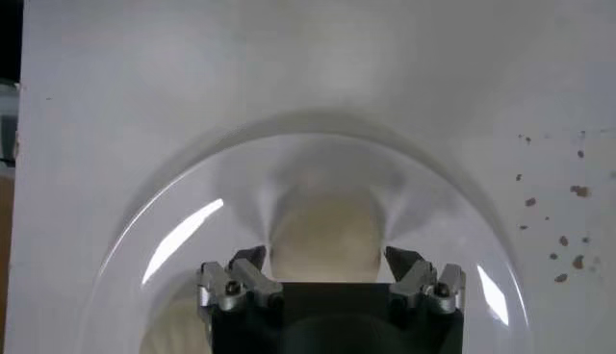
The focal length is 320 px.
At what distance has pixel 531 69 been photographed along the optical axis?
9.70 inches

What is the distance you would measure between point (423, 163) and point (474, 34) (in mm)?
110

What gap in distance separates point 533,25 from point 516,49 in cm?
2.4

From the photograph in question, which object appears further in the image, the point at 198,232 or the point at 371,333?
the point at 198,232

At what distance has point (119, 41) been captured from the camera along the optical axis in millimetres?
246

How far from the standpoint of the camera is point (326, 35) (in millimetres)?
245

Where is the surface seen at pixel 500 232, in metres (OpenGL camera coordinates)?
(0.148, -0.042, -0.244)

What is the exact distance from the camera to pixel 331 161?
23.1 centimetres

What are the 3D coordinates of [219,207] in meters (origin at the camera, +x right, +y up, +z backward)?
(-0.068, -0.021, -0.233)

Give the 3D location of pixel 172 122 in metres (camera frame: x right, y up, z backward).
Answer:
(-0.108, 0.043, -0.245)

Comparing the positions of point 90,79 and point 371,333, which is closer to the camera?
point 371,333

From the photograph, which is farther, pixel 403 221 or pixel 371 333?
pixel 403 221

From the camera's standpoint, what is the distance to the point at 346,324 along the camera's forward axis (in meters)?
0.13

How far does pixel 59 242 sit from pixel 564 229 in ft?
1.29

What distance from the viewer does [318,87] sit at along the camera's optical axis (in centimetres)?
24.6

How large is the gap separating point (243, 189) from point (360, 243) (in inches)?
3.76

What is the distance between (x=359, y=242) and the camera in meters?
0.24

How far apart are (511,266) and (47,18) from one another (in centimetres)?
41.2

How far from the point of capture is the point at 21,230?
242 millimetres

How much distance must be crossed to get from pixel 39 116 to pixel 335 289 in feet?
0.86

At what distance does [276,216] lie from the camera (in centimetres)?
23.7
